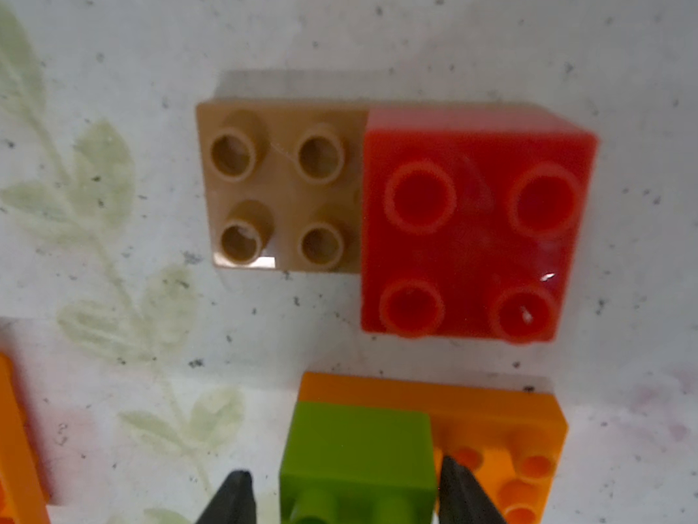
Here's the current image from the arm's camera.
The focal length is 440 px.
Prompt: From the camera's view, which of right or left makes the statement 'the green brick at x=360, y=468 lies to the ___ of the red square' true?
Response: left

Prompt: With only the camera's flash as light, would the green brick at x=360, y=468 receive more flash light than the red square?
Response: no

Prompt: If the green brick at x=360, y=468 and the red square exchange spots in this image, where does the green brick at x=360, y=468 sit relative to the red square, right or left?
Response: right

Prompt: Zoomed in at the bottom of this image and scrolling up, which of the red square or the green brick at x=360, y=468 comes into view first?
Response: the green brick

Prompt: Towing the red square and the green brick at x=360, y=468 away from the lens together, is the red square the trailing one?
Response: yes

